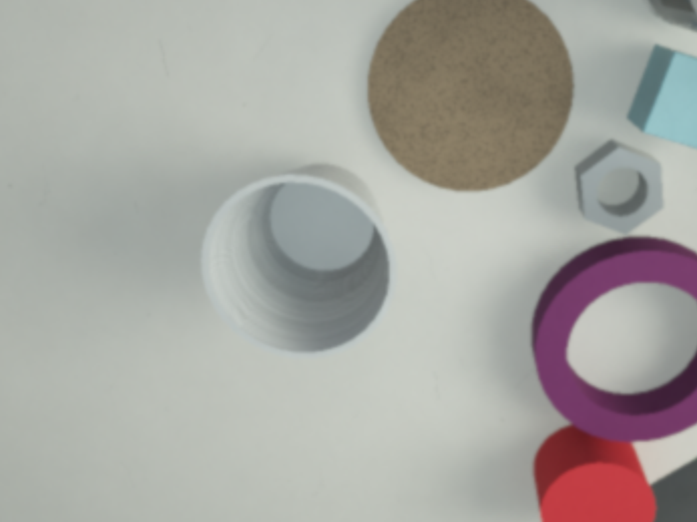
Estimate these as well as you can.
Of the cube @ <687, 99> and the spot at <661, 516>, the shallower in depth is the cube @ <687, 99>.
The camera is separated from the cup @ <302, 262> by 438 millimetres.
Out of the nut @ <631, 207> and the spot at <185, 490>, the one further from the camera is the spot at <185, 490>.
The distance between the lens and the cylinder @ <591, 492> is 424 millimetres.
